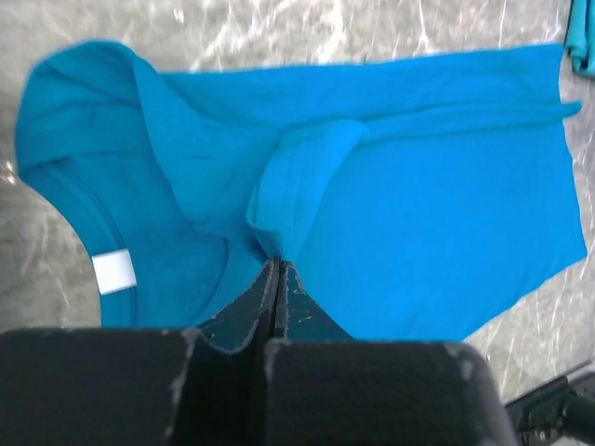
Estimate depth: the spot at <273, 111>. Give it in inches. 11.9in
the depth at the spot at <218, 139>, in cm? 27.7cm
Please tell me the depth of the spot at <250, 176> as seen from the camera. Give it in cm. 28.4cm
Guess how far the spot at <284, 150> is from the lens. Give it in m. 0.283m
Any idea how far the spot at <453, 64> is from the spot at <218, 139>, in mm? 294mm
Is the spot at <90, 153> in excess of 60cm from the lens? no
